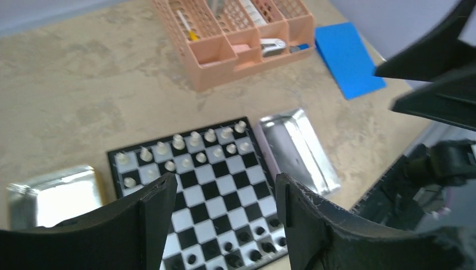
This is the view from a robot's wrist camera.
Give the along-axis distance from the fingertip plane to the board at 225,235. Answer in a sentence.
The board at 225,235 is 8 cm ahead.
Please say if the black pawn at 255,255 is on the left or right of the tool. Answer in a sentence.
The answer is right.
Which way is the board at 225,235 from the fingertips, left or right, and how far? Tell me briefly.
2 cm left to line up with the board at 225,235.
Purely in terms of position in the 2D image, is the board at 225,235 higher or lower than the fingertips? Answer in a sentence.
The board at 225,235 is lower in the 2D image.
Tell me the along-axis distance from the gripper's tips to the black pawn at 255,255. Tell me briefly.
Close to 5 cm.
